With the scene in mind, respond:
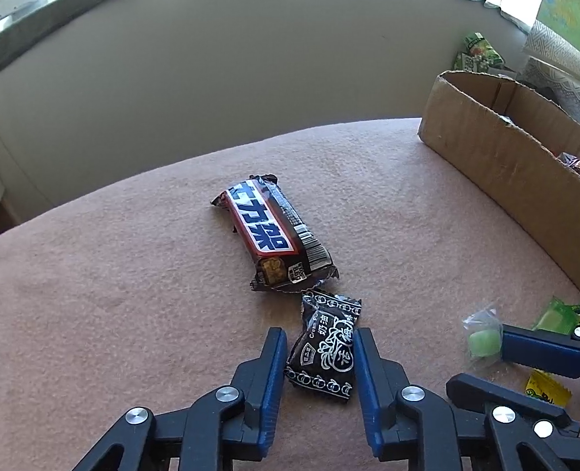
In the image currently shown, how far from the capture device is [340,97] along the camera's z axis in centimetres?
66.7

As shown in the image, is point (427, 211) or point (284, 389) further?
point (427, 211)

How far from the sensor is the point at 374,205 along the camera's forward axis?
0.176 m

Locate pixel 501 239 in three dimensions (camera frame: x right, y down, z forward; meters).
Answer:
(0.134, 0.000, 0.160)

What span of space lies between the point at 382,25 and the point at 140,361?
0.746m

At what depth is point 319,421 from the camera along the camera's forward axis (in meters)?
0.099

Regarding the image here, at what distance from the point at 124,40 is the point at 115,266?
0.472 metres

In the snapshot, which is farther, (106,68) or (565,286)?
(106,68)

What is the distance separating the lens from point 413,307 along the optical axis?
13.1 cm

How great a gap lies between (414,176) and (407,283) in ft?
0.297

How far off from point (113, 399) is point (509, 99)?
0.422 meters

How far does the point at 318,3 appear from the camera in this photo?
474 millimetres

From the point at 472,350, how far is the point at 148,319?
0.152 meters

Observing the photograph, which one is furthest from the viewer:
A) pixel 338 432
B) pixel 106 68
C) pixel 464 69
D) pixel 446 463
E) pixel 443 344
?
pixel 464 69

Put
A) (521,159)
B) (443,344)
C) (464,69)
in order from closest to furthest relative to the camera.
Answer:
(443,344)
(521,159)
(464,69)

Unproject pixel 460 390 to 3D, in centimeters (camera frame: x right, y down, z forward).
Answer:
(6.5, 6.0, 9.3)

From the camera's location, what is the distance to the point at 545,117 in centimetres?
22.3

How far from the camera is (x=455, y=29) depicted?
0.596 metres

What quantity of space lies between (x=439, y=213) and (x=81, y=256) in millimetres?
221

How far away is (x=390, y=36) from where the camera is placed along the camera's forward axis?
1.900 feet

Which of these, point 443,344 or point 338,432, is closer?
point 338,432

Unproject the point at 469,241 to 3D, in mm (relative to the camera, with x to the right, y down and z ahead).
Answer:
(106, 2, 158)

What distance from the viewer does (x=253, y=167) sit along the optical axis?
199 millimetres
